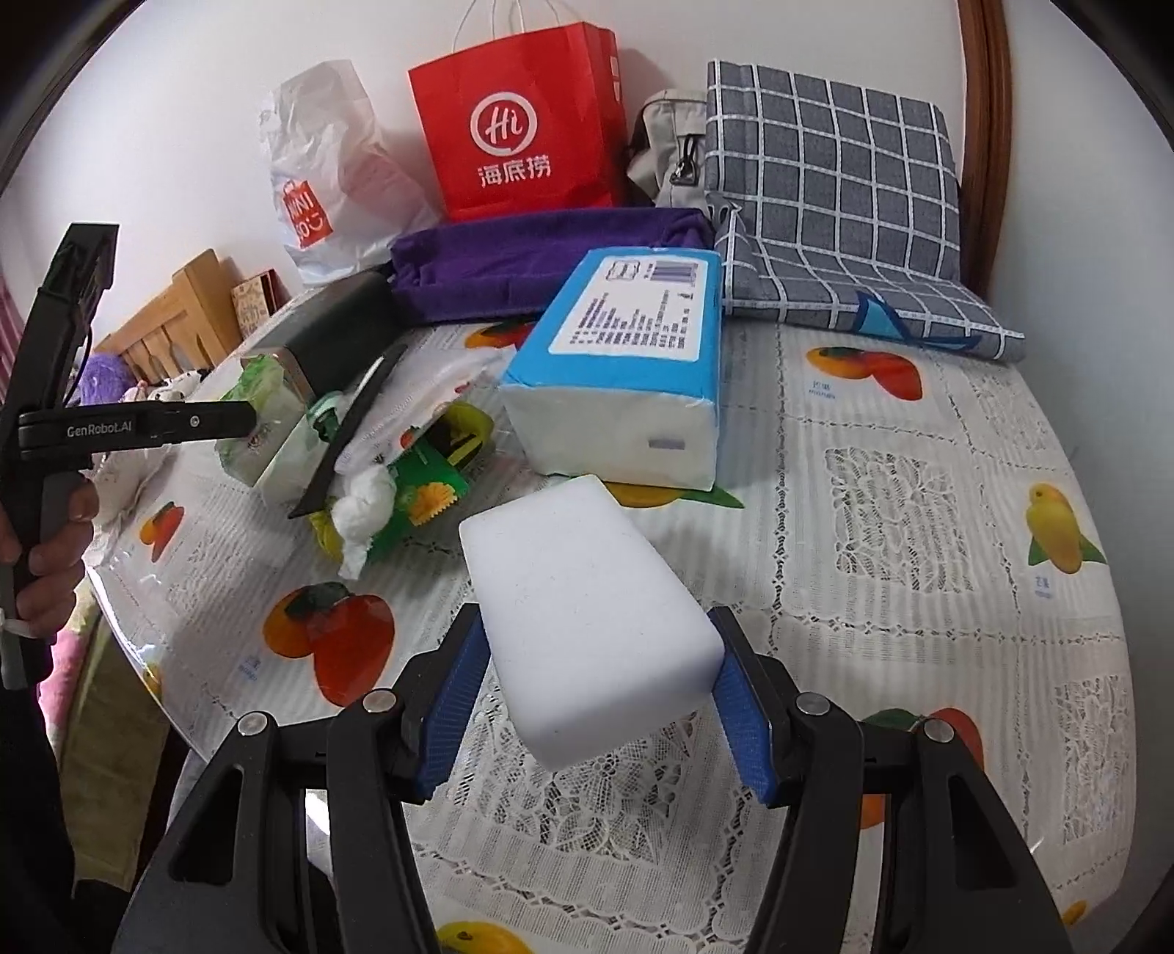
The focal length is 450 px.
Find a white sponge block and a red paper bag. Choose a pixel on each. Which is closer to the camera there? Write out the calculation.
White sponge block: pixel (587, 609), depth ≈ 10.6 cm
Red paper bag: pixel (521, 125), depth ≈ 38.0 cm
Depths: 10.6 < 38.0
Closer: white sponge block
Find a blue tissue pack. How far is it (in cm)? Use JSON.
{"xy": [624, 367], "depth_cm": 17.4}
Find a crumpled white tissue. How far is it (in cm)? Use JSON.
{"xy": [363, 506], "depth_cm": 16.2}
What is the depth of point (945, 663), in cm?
13.1
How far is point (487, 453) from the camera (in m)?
0.24
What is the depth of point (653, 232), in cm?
41.6
